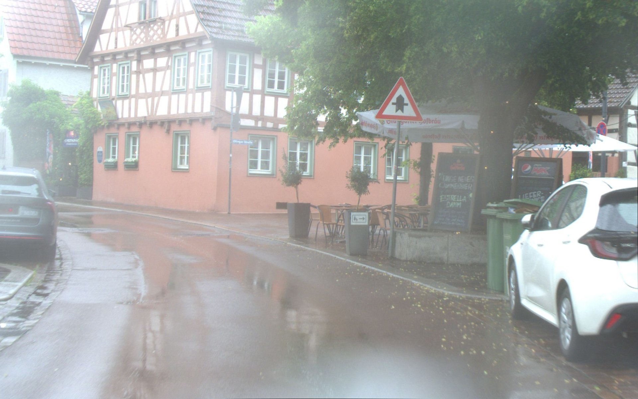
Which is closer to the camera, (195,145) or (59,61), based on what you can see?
(195,145)

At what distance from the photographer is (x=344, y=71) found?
2484 centimetres

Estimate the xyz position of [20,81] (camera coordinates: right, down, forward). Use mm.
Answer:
(-12252, -4656, 47006)

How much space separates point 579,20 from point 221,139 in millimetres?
22208

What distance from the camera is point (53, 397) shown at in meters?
7.56

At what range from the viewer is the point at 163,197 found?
38.7 m

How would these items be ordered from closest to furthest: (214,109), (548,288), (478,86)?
(548,288), (478,86), (214,109)

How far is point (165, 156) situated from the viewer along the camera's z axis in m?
38.7

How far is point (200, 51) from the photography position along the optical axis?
121 ft

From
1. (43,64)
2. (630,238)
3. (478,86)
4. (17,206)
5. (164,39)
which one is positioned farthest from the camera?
(43,64)

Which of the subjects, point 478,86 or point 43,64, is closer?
point 478,86

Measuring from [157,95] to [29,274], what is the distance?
72.9 ft

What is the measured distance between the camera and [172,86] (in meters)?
38.1

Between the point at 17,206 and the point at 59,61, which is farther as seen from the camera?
the point at 59,61

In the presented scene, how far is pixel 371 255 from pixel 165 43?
816 inches

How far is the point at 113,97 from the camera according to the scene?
137 feet

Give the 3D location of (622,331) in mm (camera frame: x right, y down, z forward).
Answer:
(2317, 1026, 8638)

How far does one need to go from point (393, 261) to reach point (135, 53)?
2356 cm

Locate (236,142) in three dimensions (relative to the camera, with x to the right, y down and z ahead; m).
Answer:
(-2.52, -1.64, 35.70)

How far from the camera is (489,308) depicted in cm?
1279

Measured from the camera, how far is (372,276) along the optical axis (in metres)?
16.6

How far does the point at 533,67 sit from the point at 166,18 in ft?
75.2

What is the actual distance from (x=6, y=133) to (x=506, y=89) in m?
35.5
